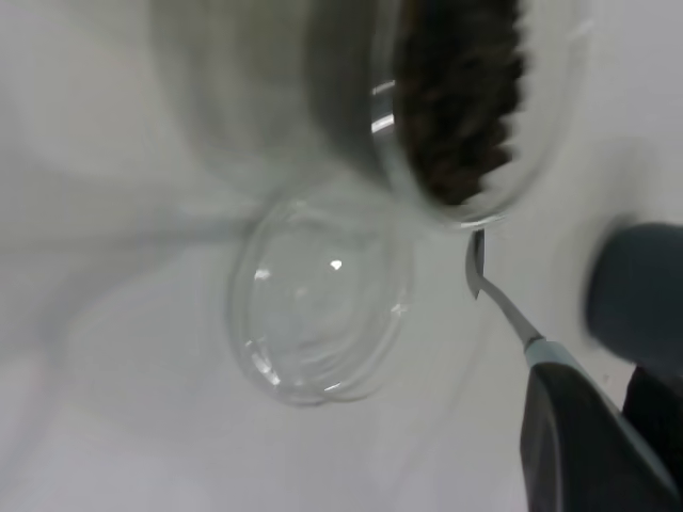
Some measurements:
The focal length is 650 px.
Give me the depth of the point at (551, 305). (Unit: mm)
416
Give me the depth of the point at (550, 210). (Unit: mm)
391
Give me the depth of the point at (488, 267). (Unit: mm)
356
Give me the depth of the point at (238, 456). (Unit: mm)
257
Give me the depth of the point at (281, 384). (Unit: mm)
265
Give me the depth of the point at (410, 252). (Unit: mm)
306
